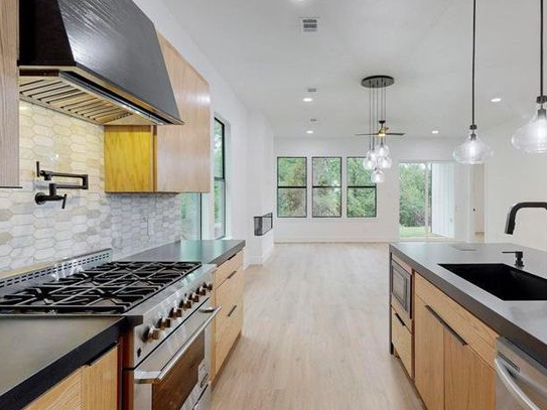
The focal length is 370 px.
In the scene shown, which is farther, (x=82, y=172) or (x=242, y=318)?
(x=242, y=318)

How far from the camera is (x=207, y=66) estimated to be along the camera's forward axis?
14.3 feet

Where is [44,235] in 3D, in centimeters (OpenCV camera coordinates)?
(-109, 14, 198)

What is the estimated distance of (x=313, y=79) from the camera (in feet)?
16.2

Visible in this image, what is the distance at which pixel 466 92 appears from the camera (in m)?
5.40

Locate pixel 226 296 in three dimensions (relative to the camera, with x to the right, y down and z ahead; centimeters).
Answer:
(-33, 68, 290)

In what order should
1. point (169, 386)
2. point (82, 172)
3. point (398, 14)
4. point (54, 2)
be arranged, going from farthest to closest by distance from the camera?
point (398, 14) > point (82, 172) > point (169, 386) > point (54, 2)

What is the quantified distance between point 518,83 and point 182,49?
454 centimetres

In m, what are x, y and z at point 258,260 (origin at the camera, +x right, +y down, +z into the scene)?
(-0.23, 1.01, 7.00)

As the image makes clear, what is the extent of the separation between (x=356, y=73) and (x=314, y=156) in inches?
204

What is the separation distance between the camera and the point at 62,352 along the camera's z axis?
114 centimetres

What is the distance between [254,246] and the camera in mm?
6977

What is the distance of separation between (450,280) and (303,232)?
817 centimetres

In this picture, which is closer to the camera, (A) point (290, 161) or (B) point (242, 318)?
(B) point (242, 318)

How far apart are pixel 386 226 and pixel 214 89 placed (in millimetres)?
6553

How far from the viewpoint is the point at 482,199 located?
11.1 metres

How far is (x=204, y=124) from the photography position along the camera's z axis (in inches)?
126

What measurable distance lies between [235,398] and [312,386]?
21.0 inches

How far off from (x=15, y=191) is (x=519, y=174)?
26.2 ft

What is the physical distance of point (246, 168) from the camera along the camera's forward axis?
6.87 metres

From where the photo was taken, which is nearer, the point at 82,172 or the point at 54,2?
the point at 54,2

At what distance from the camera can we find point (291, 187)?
390 inches

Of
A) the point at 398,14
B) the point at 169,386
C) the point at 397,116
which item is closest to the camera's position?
the point at 169,386
